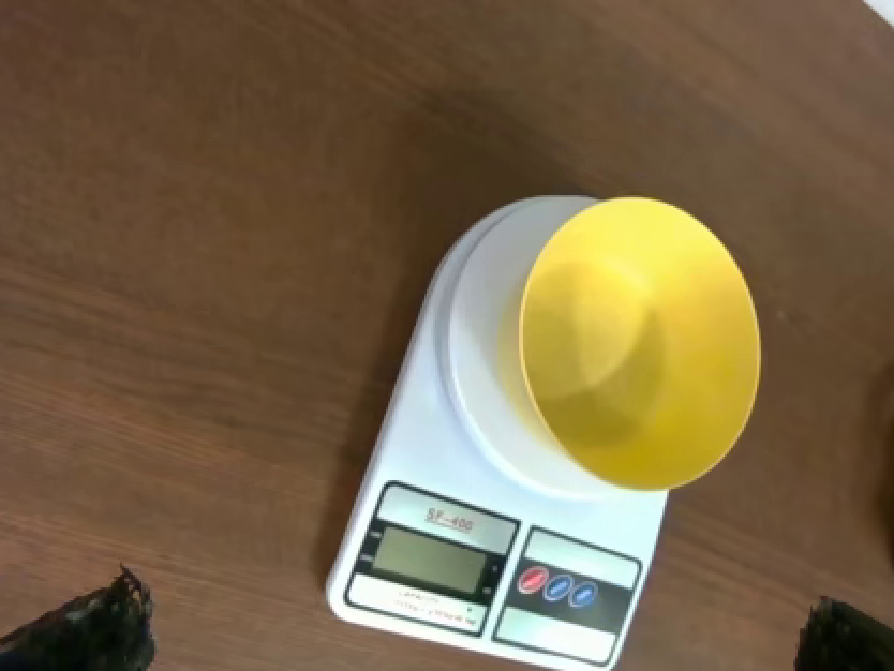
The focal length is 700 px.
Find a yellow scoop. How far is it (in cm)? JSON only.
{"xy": [639, 339], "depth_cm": 33.4}
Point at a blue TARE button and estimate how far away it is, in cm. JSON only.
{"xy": [558, 588], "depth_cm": 33.2}
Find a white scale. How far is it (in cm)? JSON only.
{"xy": [496, 545], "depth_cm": 31.8}
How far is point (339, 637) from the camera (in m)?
0.306
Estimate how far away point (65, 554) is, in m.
0.264
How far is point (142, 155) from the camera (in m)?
0.286
